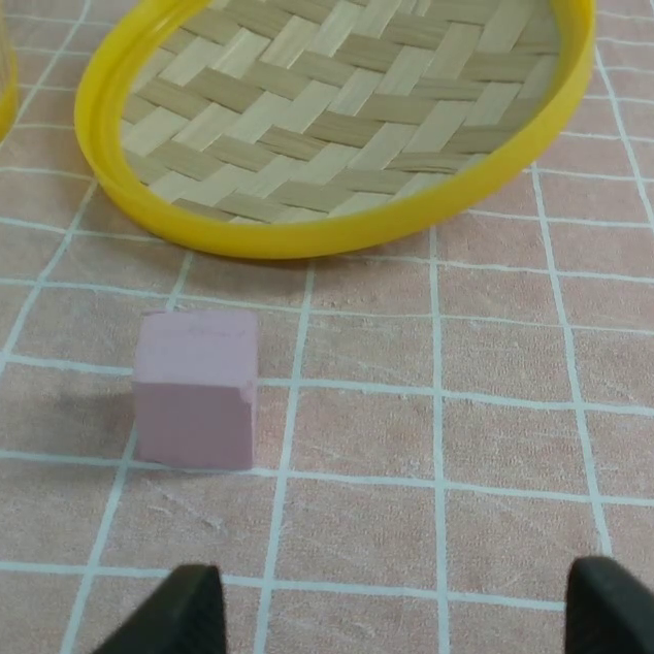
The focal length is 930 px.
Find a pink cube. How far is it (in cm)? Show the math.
Position in the image: (196, 352)
Edge pixels: (193, 467), (197, 311)
Apparent size = sqrt((197 - 193)^2 + (467 - 311)^2) = 156 px
True size: about 4.7 cm
Distance from the camera = focal length * true size / apparent size = 930 * 4.7 / 156 = 28.0 cm
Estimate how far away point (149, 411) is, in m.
0.271
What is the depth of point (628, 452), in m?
0.301
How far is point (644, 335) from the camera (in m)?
0.346
